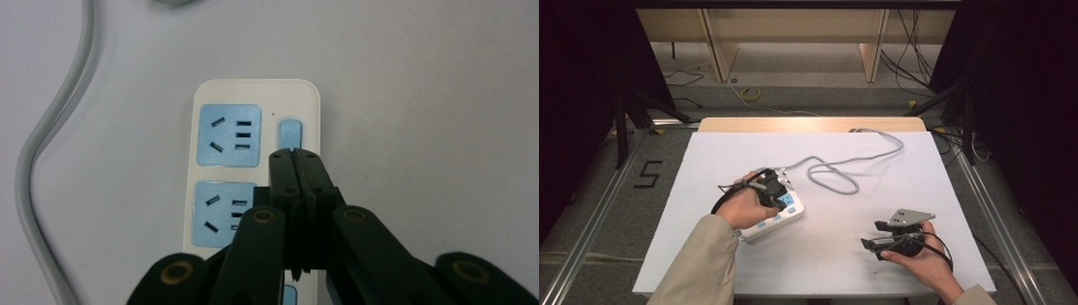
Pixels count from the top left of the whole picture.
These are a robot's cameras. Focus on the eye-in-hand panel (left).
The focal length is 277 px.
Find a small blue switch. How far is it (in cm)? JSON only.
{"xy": [290, 133], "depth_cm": 14.5}
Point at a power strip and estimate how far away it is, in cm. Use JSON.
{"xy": [254, 160], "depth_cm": 14.6}
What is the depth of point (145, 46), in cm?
19.6
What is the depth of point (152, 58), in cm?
19.4
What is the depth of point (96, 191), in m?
0.185
